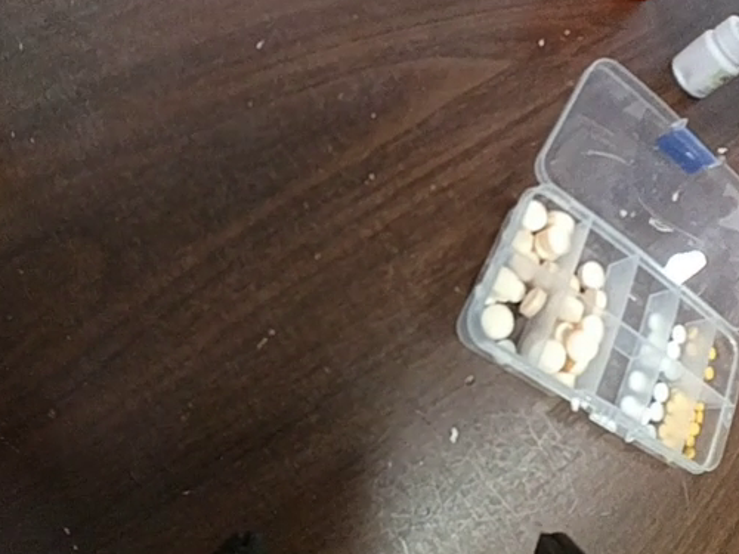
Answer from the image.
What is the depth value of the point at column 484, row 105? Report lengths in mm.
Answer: 193 millimetres, roughly.
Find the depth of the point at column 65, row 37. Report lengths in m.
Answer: About 0.163 metres from the camera.
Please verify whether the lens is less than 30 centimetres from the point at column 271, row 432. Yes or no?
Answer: yes
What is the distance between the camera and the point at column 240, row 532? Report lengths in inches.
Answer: 5.4 inches from the camera.
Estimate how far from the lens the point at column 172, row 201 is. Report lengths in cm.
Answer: 15.7 centimetres from the camera.
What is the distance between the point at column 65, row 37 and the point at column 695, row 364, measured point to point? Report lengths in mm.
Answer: Best guess: 297 millimetres.
